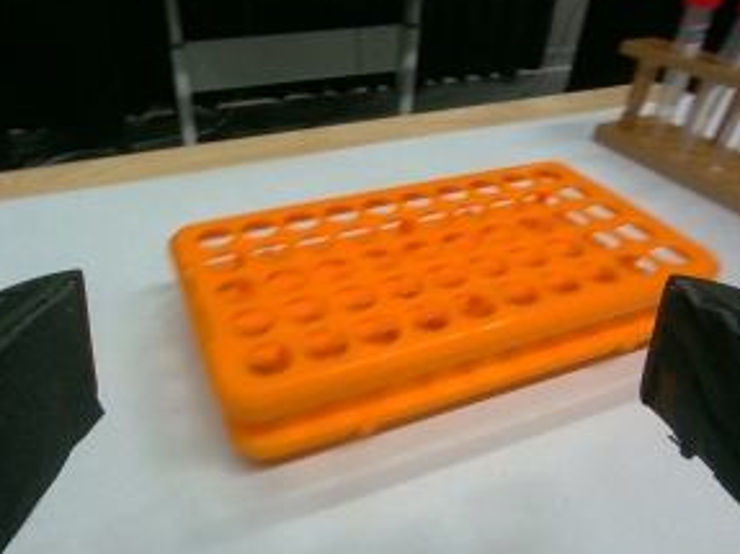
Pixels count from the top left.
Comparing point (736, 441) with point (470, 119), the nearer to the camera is point (736, 441).
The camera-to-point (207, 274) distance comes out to 24.6 cm.
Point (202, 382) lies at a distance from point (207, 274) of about 5.3 cm.
